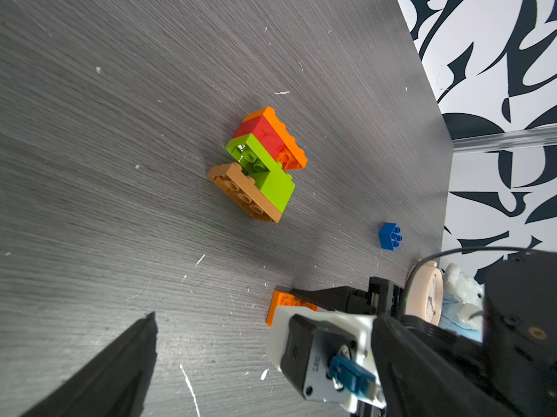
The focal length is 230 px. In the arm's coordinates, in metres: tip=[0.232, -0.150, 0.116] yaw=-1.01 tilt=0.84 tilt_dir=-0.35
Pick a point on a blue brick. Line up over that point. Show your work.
Blue brick: at (389, 236)
Spot straight below the gripper: (167, 275)
Offset right in the image ≈ 0.354 m
Offset up in the image ≈ -0.003 m
Image right, in the arm's axes = (cos(yaw), sin(yaw)) = (cos(-1.01), sin(-1.01)) = (0.532, -0.847)
Image up, in the arm's axes = (-sin(yaw), cos(yaw)) = (0.847, 0.532)
Move = offset right × image right + offset up × image up = 0.354 × (0.532, -0.847) + (-0.003) × (0.847, 0.532) = (0.186, -0.301) m
New position = tip + move = (0.232, -0.150) + (0.186, -0.301) = (0.418, -0.451) m
Distance to move = √(0.186² + (-0.301)²) = 0.354 m
Lined up before moving (within 0.02 m)? 0.354 ≥ 0.02, so no
